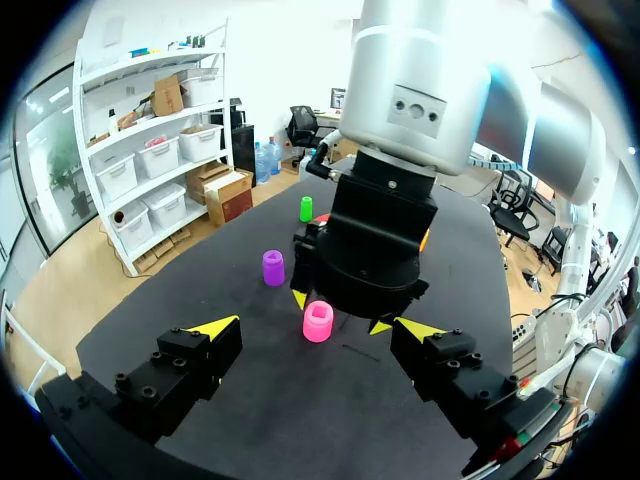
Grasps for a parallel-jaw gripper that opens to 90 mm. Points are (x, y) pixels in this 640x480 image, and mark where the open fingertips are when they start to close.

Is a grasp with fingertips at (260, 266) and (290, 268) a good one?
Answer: Yes

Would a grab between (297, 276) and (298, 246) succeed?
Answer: No

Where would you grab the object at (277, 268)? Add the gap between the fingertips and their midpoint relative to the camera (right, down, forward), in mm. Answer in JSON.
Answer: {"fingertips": [[258, 272], [289, 268]], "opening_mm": 54, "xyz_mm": [-86, 44, 340]}

